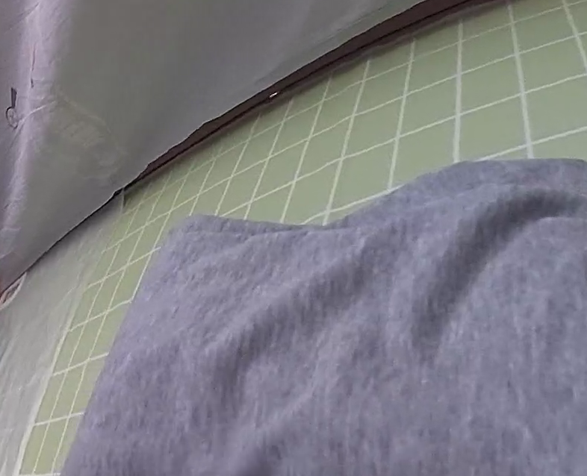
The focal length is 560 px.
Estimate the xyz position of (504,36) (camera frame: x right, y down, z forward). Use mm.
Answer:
(128, -136, 329)

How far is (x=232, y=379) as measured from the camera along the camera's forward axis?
0.534 ft

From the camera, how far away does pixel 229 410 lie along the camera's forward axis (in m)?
0.157

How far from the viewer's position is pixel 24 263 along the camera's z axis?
0.717 metres

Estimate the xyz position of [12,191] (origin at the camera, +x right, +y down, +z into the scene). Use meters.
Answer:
(-0.351, -0.073, 0.632)

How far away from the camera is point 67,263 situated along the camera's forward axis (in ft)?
2.006

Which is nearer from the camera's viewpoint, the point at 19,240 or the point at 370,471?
the point at 370,471

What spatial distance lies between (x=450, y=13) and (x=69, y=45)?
307 mm

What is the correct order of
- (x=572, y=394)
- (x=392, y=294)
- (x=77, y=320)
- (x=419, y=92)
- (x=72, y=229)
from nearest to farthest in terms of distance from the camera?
(x=572, y=394), (x=392, y=294), (x=419, y=92), (x=77, y=320), (x=72, y=229)

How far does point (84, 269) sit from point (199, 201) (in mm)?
183

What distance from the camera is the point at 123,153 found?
1.765ft

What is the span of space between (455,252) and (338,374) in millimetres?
45

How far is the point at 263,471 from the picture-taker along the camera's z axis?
5.37 inches

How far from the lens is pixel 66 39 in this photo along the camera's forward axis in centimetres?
42.6

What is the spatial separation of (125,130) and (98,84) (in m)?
0.061

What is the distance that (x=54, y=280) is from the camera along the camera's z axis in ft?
2.004

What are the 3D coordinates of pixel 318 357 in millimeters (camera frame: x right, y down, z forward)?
(7, 33, 150)

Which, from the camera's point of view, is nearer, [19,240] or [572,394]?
[572,394]

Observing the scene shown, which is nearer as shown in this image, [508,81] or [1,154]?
[508,81]

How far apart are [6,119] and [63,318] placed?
0.818 feet

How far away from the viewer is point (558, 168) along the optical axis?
16.6cm

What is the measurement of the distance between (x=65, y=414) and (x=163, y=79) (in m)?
0.281

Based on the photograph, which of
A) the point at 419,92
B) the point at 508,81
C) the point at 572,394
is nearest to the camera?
the point at 572,394
